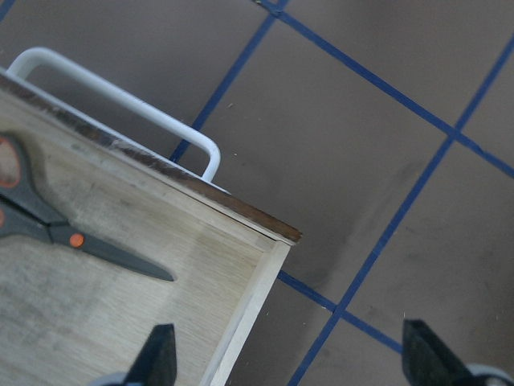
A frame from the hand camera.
hand-frame displacement to the handle at [36, 56] = left: 17 centimetres, then up: 14 centimetres, then forward: 12 centimetres
